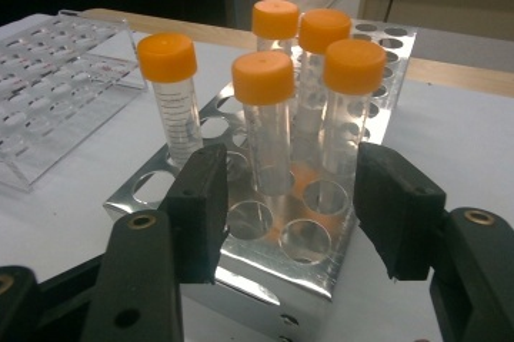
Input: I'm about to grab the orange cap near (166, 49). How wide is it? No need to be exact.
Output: 2 centimetres
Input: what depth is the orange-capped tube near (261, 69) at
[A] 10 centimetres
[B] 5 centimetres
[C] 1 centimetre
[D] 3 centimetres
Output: [A]
